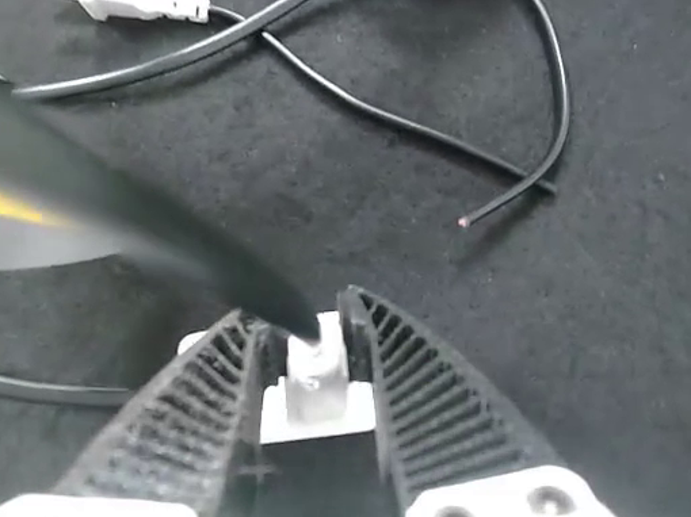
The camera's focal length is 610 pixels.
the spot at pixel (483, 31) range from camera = 202 mm
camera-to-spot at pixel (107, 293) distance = 178 mm
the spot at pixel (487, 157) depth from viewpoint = 186 mm
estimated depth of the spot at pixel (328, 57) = 200 mm
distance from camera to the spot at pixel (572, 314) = 174 mm
